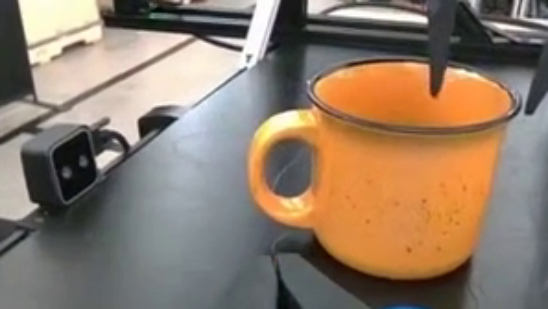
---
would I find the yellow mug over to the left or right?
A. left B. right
B. right
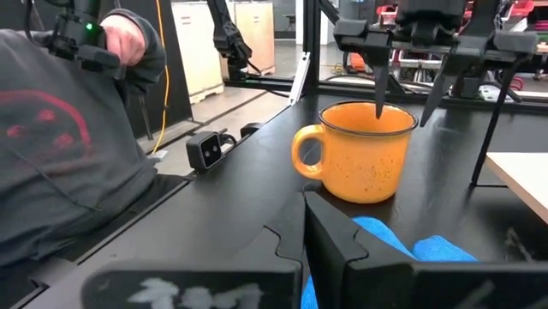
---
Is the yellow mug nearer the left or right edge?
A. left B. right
B. right
